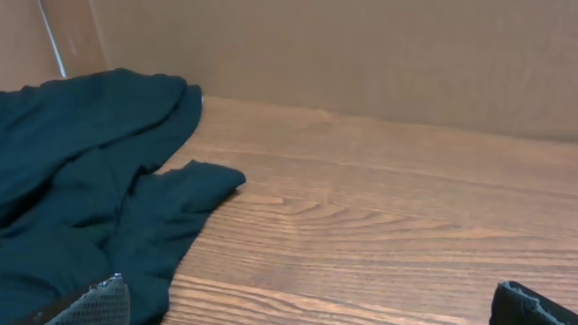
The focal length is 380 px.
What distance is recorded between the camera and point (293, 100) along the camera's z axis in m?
0.619

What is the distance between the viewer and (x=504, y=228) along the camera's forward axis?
1.244ft

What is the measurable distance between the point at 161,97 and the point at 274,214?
0.276 m

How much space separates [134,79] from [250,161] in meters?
0.251

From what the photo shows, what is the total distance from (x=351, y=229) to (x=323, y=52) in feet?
0.986

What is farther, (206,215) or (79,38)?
(79,38)

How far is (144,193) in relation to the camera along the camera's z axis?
36.3 cm

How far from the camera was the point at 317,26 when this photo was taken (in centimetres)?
54.3

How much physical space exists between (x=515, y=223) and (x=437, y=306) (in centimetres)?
16.1

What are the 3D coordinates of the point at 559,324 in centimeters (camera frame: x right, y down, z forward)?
(5.1, 3.0, 6.8)

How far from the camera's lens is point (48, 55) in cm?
65.4

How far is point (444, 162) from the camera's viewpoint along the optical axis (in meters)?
0.489

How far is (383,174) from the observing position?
459 mm

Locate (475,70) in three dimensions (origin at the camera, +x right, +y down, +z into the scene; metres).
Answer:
(0.272, -0.134, 0.537)

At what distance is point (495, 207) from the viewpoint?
0.411 meters

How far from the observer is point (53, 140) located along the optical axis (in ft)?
1.373

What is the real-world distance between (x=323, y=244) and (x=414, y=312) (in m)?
0.098

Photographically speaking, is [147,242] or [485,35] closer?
[147,242]

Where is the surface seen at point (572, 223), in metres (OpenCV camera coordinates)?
(0.307, 0.066, 0.389)

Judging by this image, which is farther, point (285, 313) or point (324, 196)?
point (324, 196)

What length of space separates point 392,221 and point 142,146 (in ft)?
0.957

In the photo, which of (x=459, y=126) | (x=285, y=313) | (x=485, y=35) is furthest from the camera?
(x=459, y=126)

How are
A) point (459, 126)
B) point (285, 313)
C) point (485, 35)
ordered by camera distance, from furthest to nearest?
point (459, 126)
point (485, 35)
point (285, 313)
